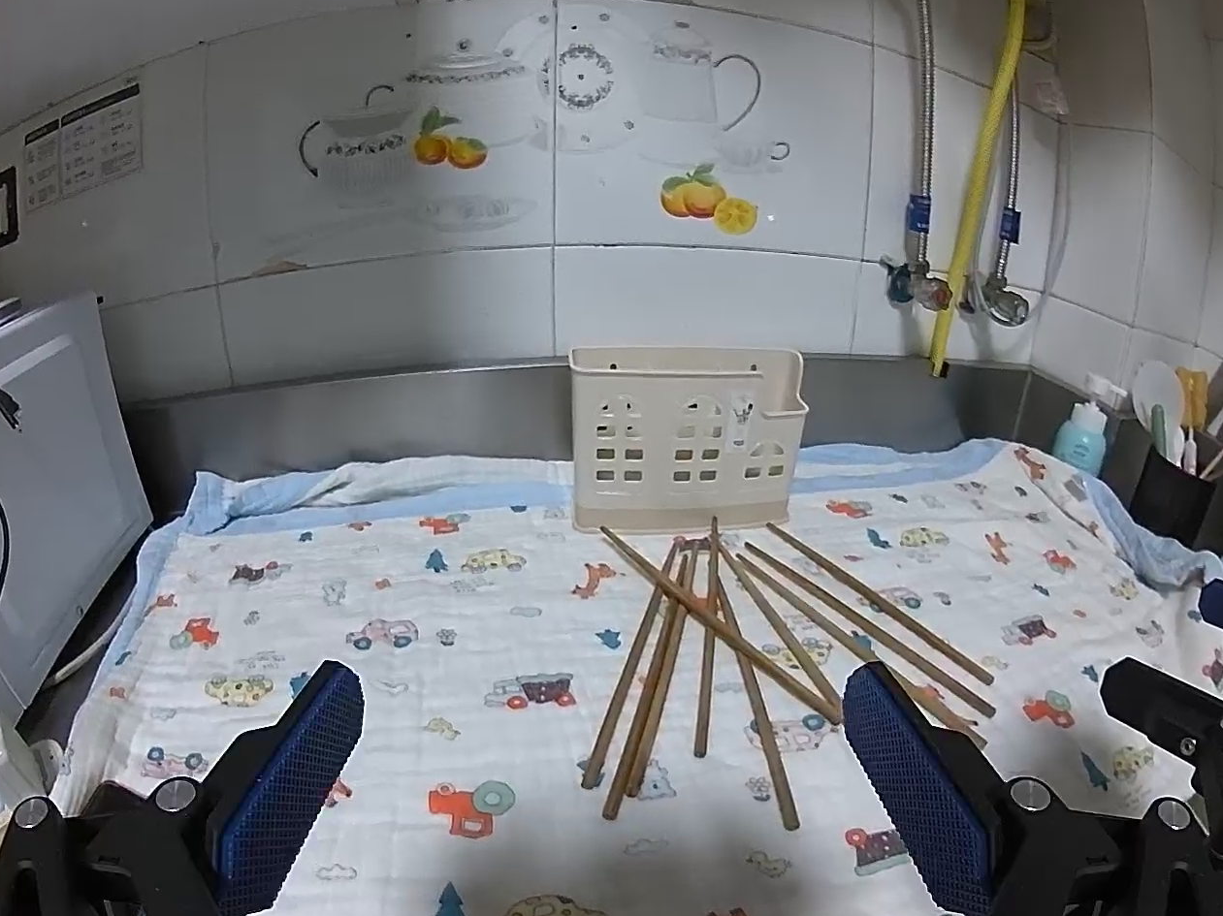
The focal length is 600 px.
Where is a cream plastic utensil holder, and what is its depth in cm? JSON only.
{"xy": [685, 438], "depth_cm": 46.5}
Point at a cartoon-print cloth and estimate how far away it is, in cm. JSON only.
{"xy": [464, 902], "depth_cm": 22.5}
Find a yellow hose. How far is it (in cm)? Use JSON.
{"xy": [976, 198], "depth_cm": 50.3}
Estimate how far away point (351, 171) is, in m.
0.44
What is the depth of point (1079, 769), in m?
0.26
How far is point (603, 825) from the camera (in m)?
0.27
